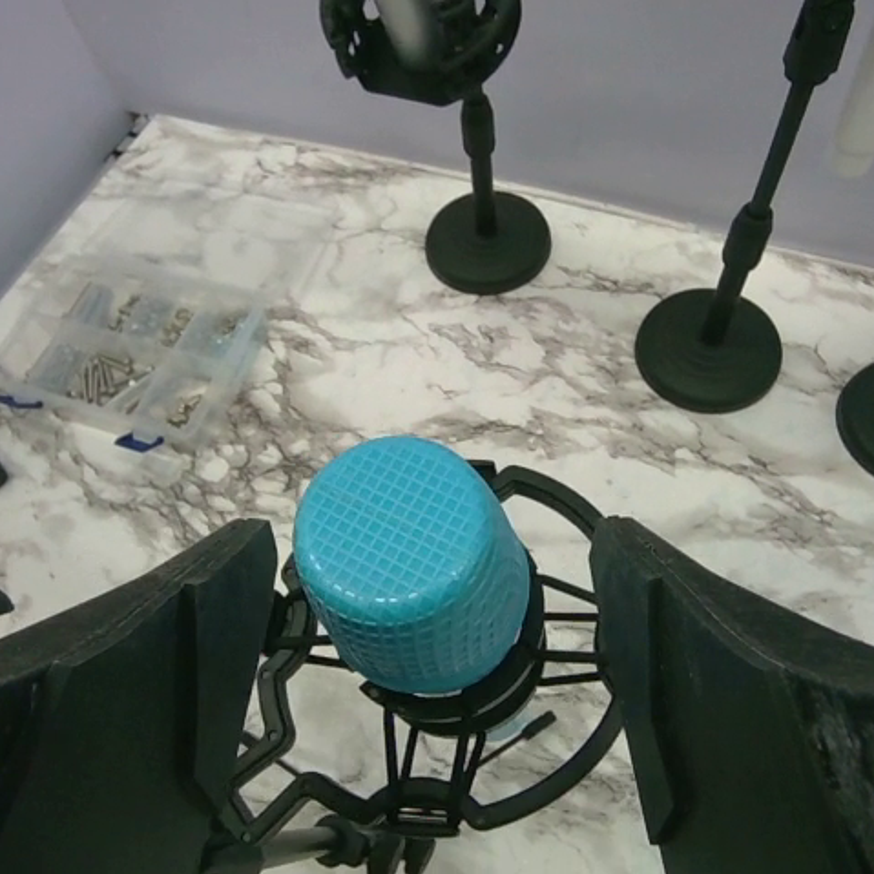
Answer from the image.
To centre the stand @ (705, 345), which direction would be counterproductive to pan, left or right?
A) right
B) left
B
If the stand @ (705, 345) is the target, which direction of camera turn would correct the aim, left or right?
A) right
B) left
A
